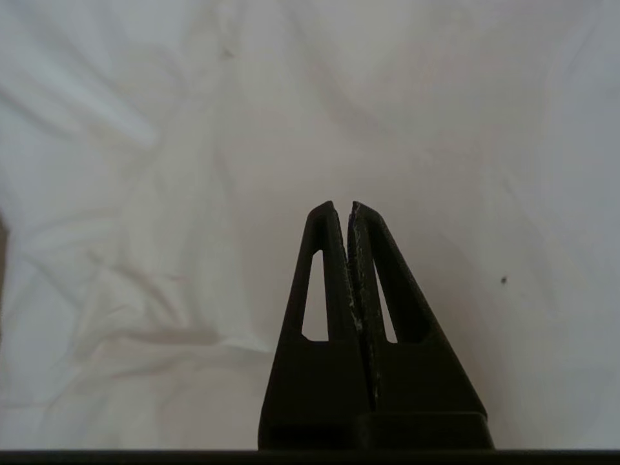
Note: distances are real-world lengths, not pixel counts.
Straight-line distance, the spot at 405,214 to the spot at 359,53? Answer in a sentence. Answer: Measured point to point, the spot at 405,214 and the spot at 359,53 are 4.6in apart.
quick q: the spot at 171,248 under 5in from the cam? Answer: no
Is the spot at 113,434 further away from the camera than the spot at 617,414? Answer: yes
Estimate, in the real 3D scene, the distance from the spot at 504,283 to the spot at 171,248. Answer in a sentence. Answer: The distance from the spot at 504,283 to the spot at 171,248 is 7.5in.
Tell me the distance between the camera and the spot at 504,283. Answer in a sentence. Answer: The spot at 504,283 appears at a camera distance of 8.6in.
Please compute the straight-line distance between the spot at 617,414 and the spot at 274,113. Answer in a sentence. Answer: A straight line from the spot at 617,414 to the spot at 274,113 would be 9.6in long.
